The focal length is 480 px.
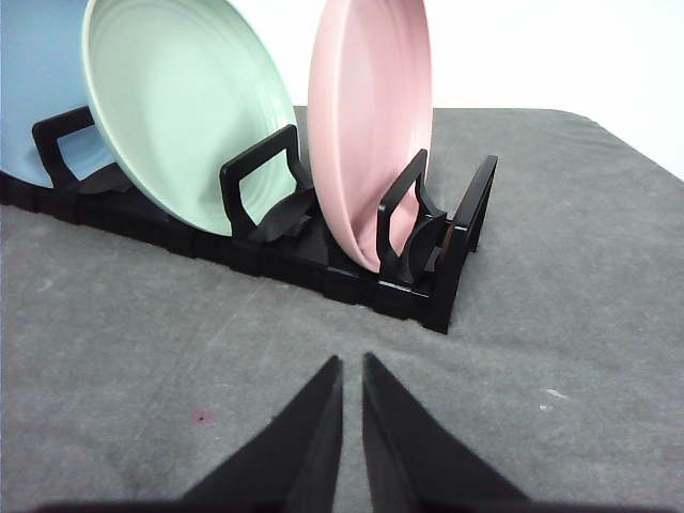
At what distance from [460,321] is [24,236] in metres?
0.336

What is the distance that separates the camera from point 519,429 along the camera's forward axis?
25.2 cm

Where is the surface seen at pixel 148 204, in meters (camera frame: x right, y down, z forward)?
(-0.172, -0.043, 0.409)

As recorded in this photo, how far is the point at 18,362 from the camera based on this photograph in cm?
27.1

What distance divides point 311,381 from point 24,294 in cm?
29.5

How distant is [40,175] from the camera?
0.390 metres

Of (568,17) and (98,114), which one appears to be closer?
(98,114)

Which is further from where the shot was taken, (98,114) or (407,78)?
(407,78)

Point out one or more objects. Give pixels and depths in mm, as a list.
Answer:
- green plate [182, 107]: 367 mm
- black rack [321, 262]: 332 mm

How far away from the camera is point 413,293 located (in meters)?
0.309

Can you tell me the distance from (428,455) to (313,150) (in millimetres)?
195

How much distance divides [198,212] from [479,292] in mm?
210

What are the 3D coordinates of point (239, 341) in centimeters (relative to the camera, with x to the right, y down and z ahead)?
(-6.8, 5.3, 29.5)

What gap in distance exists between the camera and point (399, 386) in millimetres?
106

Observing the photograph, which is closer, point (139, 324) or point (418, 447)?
point (418, 447)

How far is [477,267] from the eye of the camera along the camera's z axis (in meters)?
0.375

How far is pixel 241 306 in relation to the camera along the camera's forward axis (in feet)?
1.060

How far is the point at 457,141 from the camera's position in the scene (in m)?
0.605
